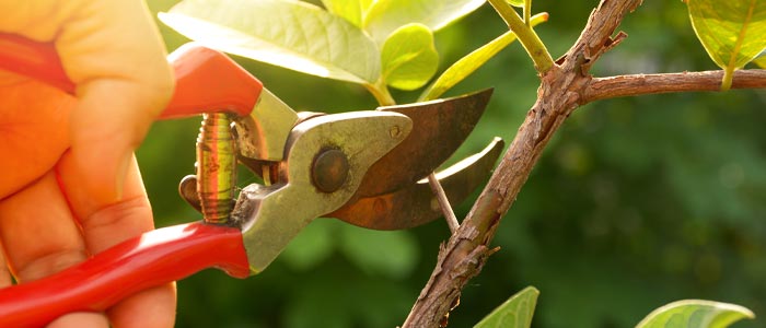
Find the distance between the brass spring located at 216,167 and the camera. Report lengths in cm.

Close to 41.3cm.

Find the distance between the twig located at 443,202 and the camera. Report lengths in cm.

Close to 45.3cm.

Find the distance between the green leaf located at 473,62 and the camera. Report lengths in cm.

Close to 44.3cm.

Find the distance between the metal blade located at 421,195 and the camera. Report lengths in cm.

Close to 46.1cm.

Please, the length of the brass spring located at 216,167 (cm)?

3.0cm or so.

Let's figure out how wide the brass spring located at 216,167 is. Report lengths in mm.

Looks like 10mm.

